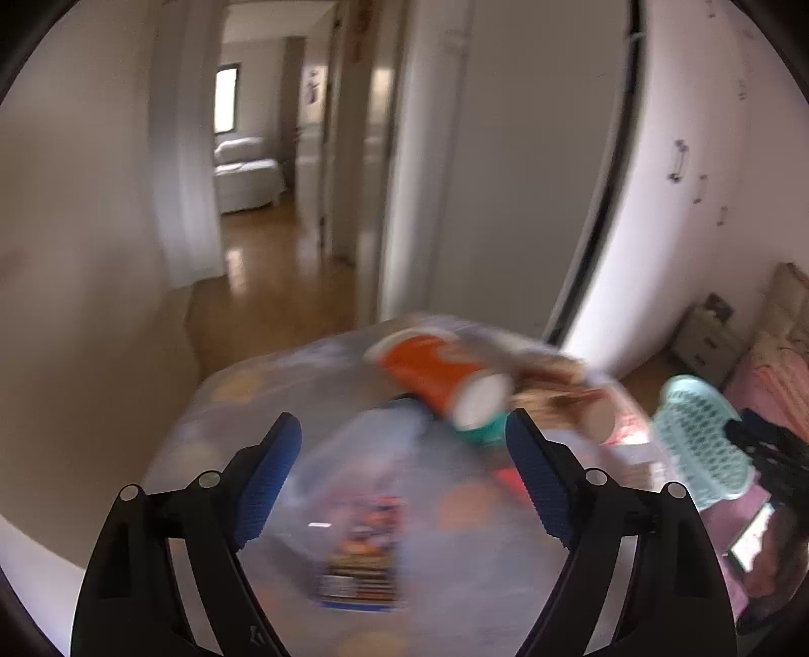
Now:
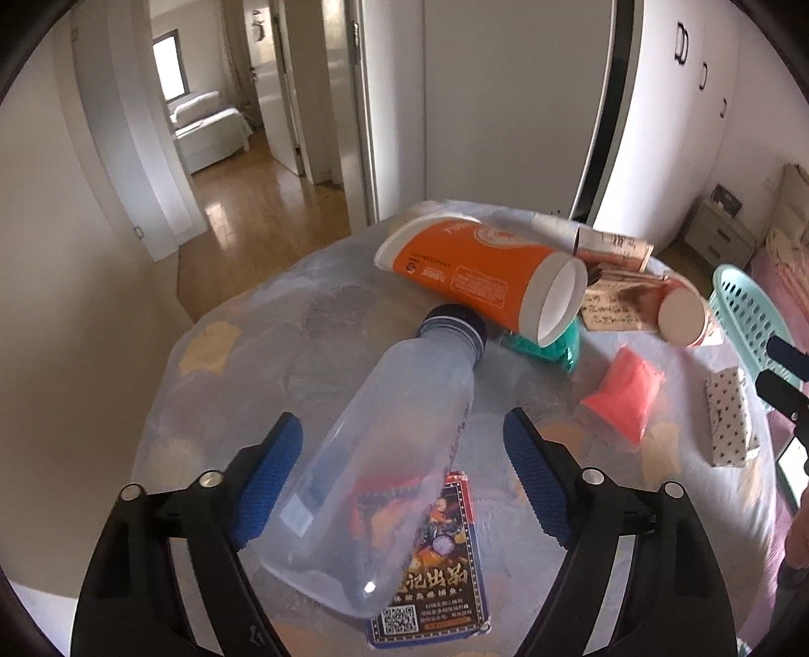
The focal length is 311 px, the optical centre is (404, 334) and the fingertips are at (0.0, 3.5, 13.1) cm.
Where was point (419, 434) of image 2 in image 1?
[374, 470]
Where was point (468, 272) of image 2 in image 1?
[425, 374]
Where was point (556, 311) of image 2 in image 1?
[480, 409]
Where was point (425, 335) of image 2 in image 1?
[389, 410]
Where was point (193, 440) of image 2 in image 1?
[217, 447]
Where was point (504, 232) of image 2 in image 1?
[459, 350]
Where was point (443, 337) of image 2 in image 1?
[400, 413]
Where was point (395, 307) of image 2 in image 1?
[375, 388]
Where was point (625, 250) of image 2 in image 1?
[556, 368]
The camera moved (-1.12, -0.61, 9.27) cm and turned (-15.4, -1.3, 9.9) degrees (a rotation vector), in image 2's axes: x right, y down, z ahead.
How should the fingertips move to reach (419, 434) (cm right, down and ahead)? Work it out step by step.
Match in image 1: (374, 470)
Lens distortion: too large to triangulate
Depth by eye: about 11.6 cm
Right of the camera: about 0.6 cm
Down from the camera: about 3.9 cm
Offset = (right, down, depth) - fingertips = (0.6, 3.9, 11.6) - (0.0, 3.5, 13.1) = (0.6, 0.4, -1.5) cm
Between the fingers? yes
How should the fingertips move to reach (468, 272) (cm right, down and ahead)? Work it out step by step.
Match in image 1: (425, 374)
Lens distortion: small
With the camera's turn undone = (425, 374) rotated by (15.4, 1.3, -9.9) degrees = (432, 285)
Shift in x = 432 - 468 = -36 px
Pixels from centre = 432 - 404 = 28 px
Depth = (focal length * move right - pixels from centre * move ahead) / shift = (311 * (-1.12) - 28 * 9.27) / (-36) = (-348.32 - 259.56) / (-36) = -607.88 / (-36) = 16.9 cm
Right of the camera: about 3.6 cm
Down from the camera: about -3.5 cm
Offset = (right, down, depth) - fingertips = (3.6, -3.5, 16.9) - (0.0, 3.5, 13.1) = (3.6, -7.0, 3.8) cm
Between the fingers? no
